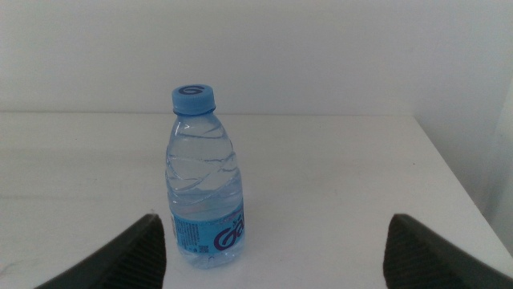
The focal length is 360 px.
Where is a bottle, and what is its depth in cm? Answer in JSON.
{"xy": [203, 181], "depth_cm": 28.6}
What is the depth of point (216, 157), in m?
0.285
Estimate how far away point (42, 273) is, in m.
0.330
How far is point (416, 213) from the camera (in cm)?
40.0
